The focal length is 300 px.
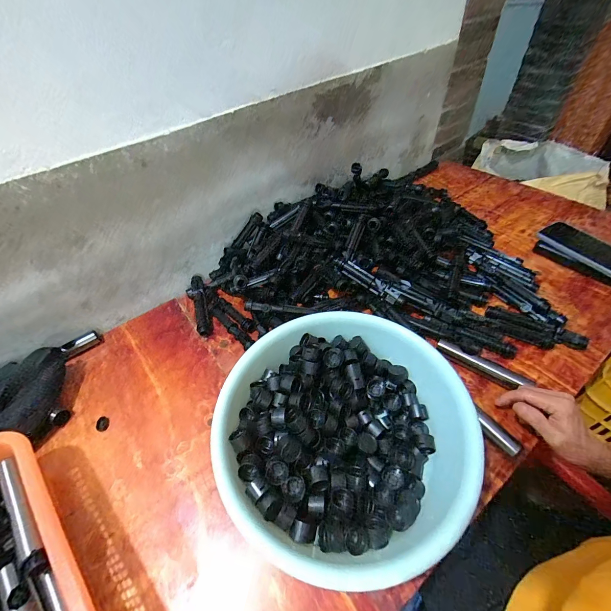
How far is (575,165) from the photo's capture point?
0.88m

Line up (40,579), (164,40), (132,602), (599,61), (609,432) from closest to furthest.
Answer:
(40,579), (132,602), (164,40), (609,432), (599,61)

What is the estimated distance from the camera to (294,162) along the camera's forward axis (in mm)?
649

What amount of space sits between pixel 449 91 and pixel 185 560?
1.12 metres

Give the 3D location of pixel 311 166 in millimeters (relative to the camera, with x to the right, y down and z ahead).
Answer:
(15, -316, 682)

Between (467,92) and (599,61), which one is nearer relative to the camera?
(467,92)

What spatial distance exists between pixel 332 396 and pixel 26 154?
1.710ft

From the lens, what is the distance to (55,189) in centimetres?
42.3

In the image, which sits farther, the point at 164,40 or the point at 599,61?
the point at 599,61

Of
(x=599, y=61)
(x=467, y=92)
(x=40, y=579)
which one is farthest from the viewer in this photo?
(x=599, y=61)

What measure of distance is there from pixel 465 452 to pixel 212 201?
563 millimetres

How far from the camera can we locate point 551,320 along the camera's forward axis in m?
0.50

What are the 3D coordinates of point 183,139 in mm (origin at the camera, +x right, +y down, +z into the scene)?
(-200, -272, 491)

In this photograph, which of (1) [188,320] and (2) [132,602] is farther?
(1) [188,320]

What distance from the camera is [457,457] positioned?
1.124ft

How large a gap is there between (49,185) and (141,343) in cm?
28.5

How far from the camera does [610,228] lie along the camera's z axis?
64.7cm

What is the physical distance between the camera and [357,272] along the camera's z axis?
554 millimetres

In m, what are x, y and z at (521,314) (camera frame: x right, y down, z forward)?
(0.370, 0.016, 0.514)

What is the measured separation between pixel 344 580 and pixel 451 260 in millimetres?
521

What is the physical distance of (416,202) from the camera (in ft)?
2.30

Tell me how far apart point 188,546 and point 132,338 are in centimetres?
36.7

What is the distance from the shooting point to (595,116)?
3.960ft
